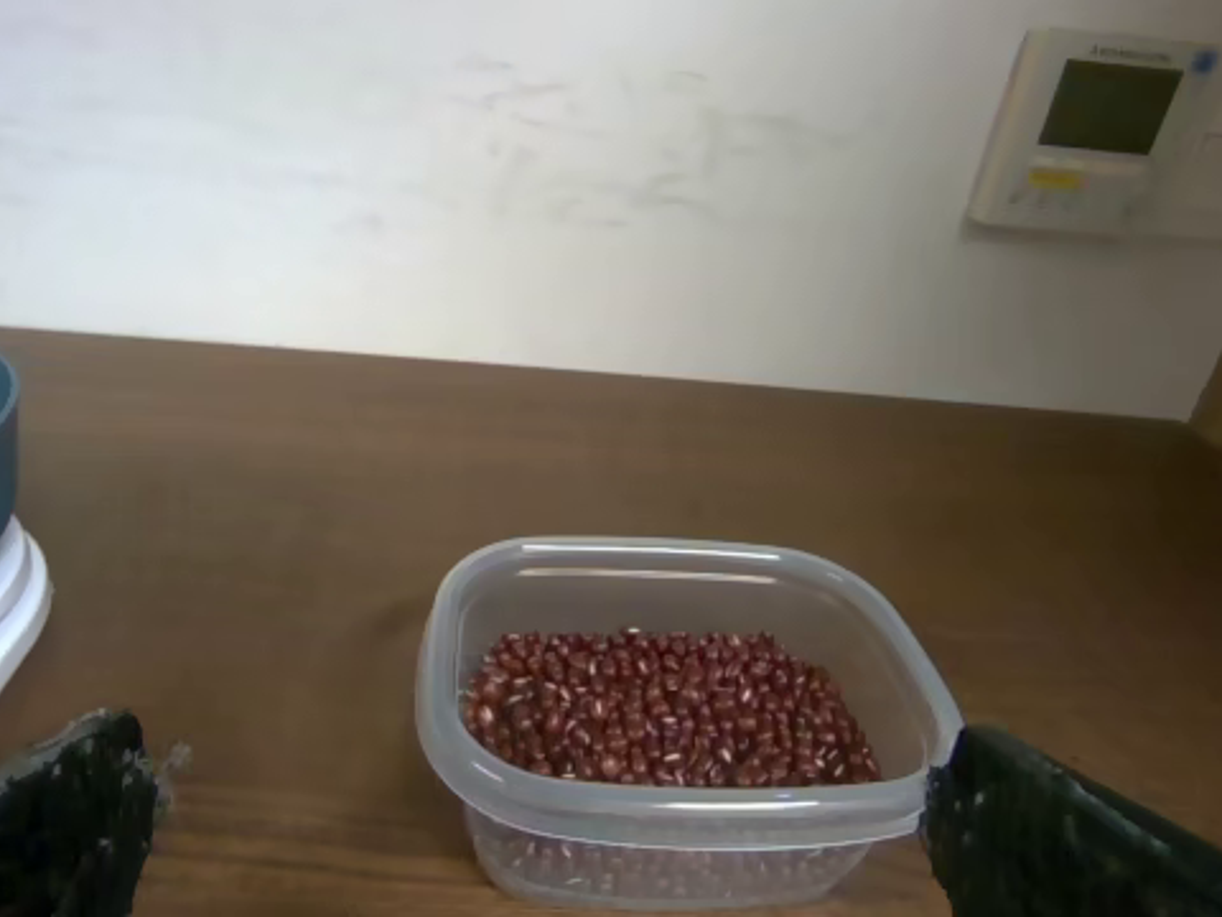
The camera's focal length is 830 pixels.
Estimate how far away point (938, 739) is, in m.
0.24
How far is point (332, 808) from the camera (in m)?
0.28
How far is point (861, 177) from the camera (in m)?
0.57
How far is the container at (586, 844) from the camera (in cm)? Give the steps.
True size: about 15.9 cm
Opposite edges: (418, 723), (961, 723)
Size in pixels = 961 - 418 = 543 px
Depth = focal length * true size / size in pixels = 830 * 15.9 / 543 = 24.3 cm
